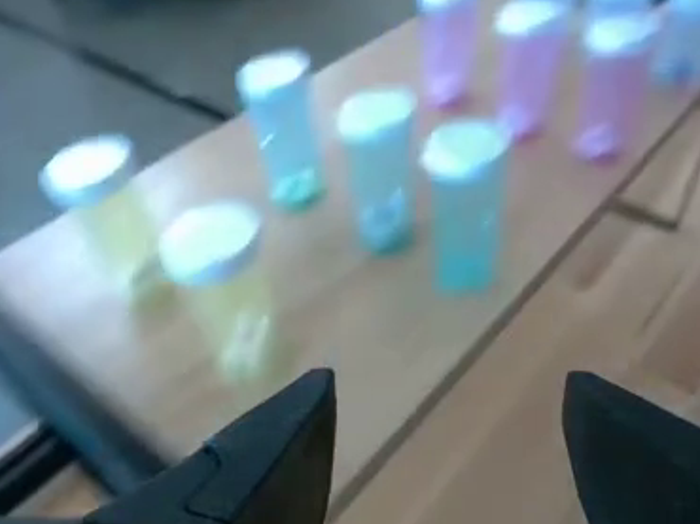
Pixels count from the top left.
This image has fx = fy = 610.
(1) Alignment check: must the yellow bottle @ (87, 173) move left or right in the picture to be in line with the fixed gripper? Answer in JSON.
Solution: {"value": "right"}
(2) Given that the yellow bottle won't move, must the cap @ (466, 144) go left or right to reach it? Answer in JSON.
Solution: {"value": "left"}
(3) Considering only up and down in the image, which one takes the gripper toward the yellow bottle? Answer in JSON.
Solution: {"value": "up"}
